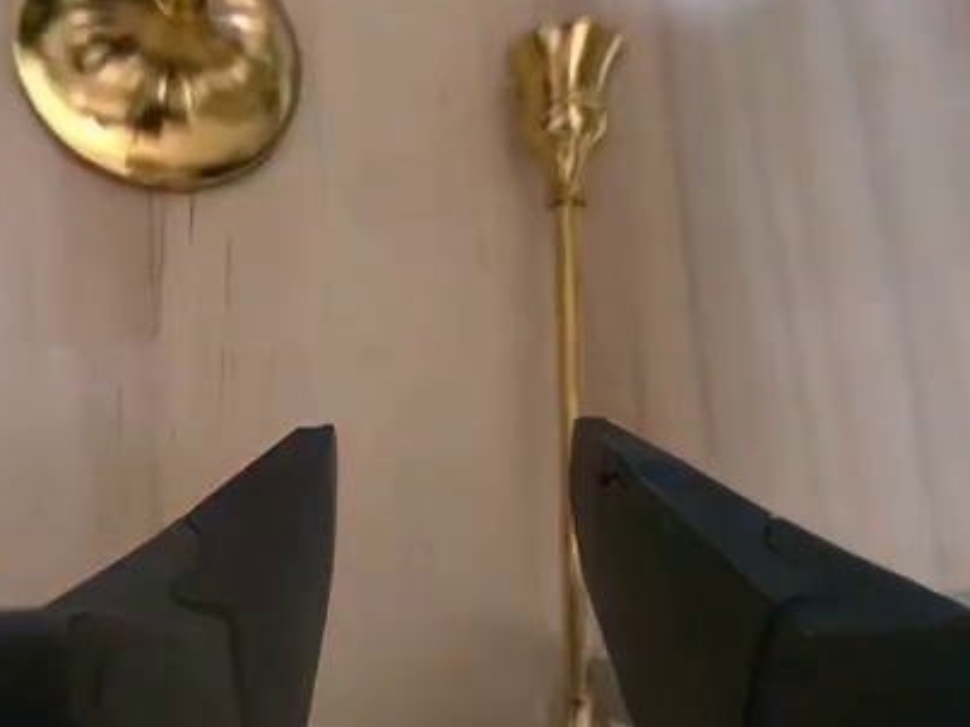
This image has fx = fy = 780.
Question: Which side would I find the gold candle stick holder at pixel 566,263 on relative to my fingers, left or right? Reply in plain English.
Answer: Right.

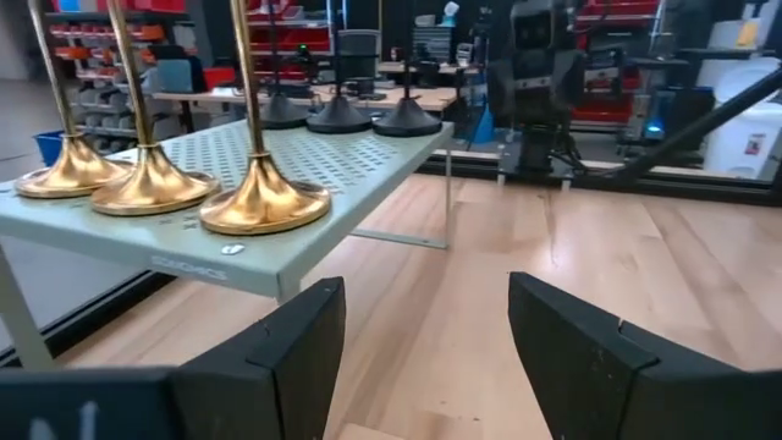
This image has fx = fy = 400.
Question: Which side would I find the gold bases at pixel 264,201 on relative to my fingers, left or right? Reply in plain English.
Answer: Left.

